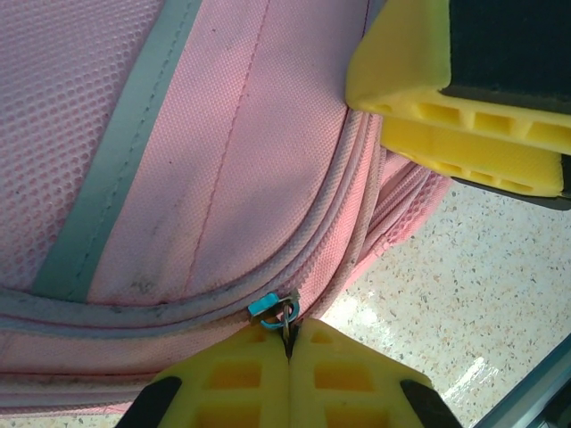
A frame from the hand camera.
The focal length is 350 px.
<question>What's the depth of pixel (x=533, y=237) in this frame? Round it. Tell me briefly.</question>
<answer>It's about 27cm away.</answer>
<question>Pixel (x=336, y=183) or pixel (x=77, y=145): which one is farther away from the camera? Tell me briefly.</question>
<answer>That's pixel (x=336, y=183).</answer>
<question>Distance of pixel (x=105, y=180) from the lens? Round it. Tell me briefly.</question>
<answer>Roughly 8cm from the viewpoint.</answer>
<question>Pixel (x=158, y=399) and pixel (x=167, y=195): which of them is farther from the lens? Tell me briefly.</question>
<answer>I think pixel (x=167, y=195).</answer>
